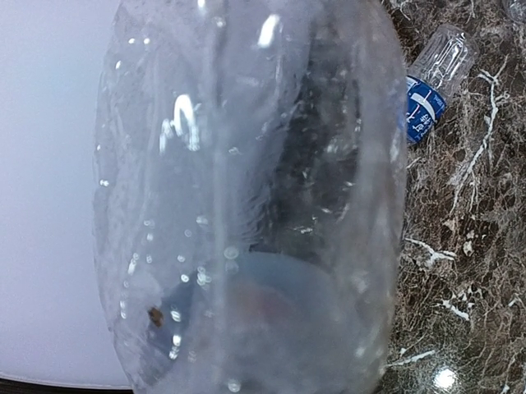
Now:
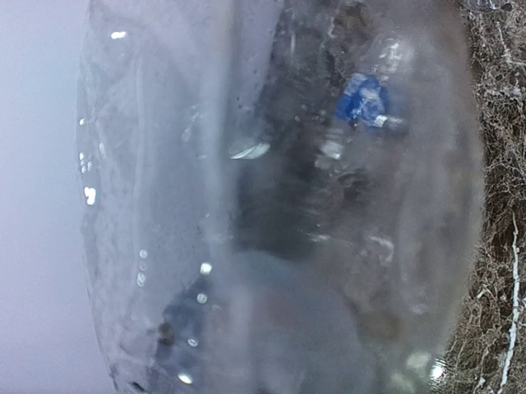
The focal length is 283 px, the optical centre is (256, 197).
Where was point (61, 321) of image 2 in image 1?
[87, 307]
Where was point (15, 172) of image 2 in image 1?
[50, 156]
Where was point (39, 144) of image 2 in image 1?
[76, 128]
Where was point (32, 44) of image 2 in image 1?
[72, 28]
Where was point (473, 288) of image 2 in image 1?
[505, 296]
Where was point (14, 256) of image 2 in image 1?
[44, 240]
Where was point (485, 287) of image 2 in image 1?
[516, 296]
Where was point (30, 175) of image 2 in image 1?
[66, 159]
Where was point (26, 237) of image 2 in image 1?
[58, 222]
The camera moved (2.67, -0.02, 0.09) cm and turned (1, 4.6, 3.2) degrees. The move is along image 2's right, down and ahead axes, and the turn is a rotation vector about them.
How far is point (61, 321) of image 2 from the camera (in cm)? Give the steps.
Same point in image 1: (87, 307)
Lens distortion: too large to triangulate
Depth ≈ 39.4 cm
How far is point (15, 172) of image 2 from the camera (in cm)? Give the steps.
Same point in image 1: (50, 156)
Lens distortion: too large to triangulate
Depth ≈ 32.8 cm
